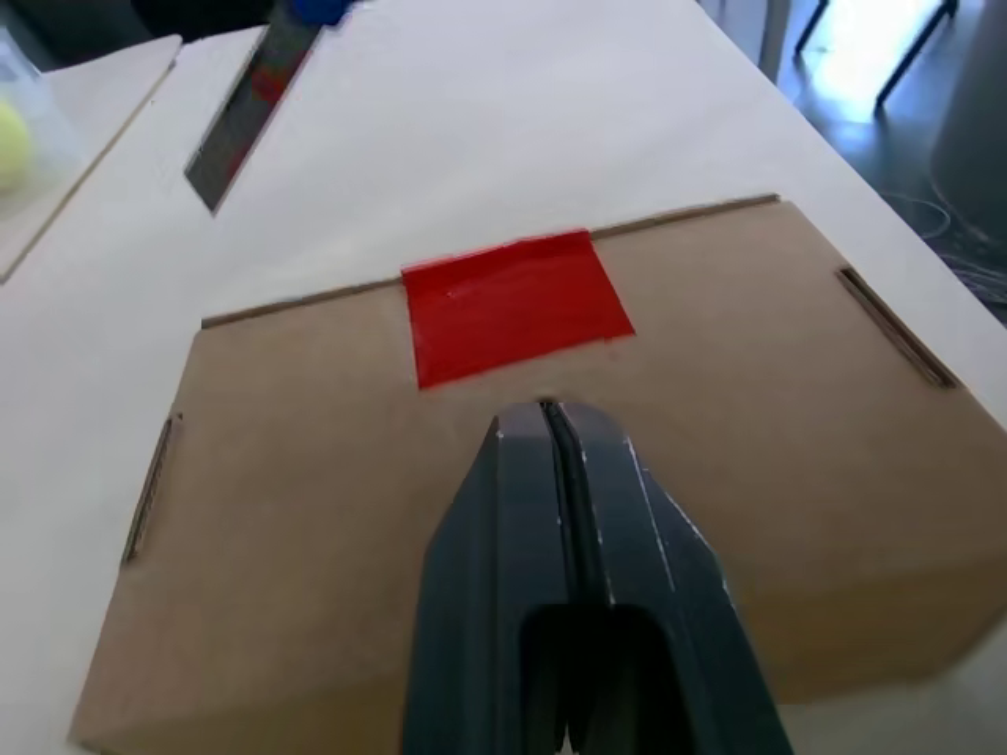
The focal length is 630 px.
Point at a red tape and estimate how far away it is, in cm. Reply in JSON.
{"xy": [515, 302], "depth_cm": 13.3}
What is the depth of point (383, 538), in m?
0.099
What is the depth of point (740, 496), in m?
0.096
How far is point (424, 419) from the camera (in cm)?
11.5
